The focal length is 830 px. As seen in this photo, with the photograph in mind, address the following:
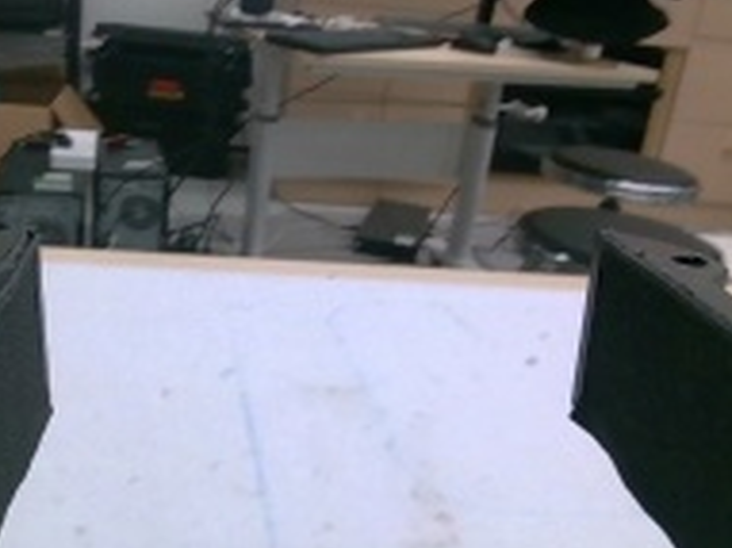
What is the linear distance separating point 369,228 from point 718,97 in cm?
140.3

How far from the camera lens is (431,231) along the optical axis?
2631 mm

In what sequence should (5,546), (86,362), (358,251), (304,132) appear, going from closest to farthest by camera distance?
(5,546), (86,362), (304,132), (358,251)

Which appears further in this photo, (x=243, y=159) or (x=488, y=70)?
(x=243, y=159)

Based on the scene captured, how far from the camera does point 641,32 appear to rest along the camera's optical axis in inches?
70.06

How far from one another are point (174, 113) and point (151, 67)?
178 mm

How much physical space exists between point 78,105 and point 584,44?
1678mm

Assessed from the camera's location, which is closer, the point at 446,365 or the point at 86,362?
the point at 86,362

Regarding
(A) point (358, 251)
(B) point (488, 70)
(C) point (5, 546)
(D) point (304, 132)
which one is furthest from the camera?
(A) point (358, 251)

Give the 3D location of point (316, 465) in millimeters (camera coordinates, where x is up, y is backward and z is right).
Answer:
(-72, -317, -20)

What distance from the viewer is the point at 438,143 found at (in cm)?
219.3

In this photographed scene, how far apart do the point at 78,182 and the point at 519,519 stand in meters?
1.398

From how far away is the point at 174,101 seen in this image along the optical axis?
2840 mm

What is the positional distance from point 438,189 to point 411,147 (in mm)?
794

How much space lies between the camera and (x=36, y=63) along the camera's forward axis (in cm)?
295.1

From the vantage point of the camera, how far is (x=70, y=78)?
290.2 centimetres

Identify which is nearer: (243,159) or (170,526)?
(170,526)

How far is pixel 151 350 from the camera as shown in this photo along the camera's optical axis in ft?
1.233

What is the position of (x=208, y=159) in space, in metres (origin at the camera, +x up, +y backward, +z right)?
(0.414, -2.934, -0.567)

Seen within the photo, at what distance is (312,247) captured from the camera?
2.526 m

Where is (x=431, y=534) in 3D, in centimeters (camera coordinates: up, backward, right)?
(-8.8, -29.2, 2.1)

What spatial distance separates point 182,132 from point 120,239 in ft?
3.947

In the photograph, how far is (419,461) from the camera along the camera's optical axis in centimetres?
33.1
